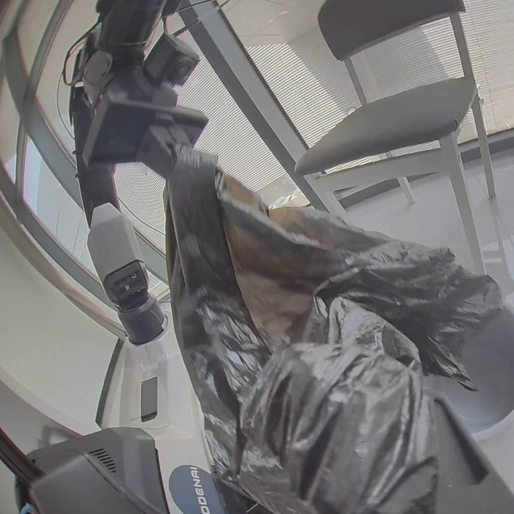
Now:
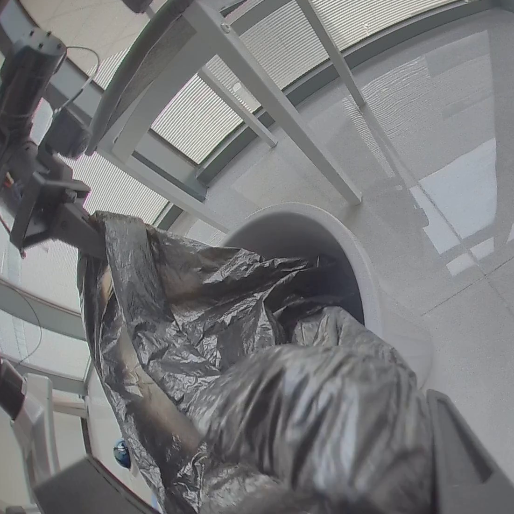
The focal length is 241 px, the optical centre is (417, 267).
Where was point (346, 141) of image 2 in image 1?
[477, 222]
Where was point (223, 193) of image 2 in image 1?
[357, 222]
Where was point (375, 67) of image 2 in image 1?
[503, 159]
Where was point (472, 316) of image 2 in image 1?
out of view
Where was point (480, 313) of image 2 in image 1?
out of view
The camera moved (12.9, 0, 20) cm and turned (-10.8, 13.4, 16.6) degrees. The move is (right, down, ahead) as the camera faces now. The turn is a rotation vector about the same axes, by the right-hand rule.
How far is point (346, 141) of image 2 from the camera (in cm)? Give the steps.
Same point in image 1: (477, 222)
Lens distortion: too large to triangulate
Estimated depth ≈ 56.7 cm
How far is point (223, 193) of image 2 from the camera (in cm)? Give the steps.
Same point in image 1: (357, 222)
Lens distortion: too large to triangulate
Estimated depth ≈ 69.2 cm
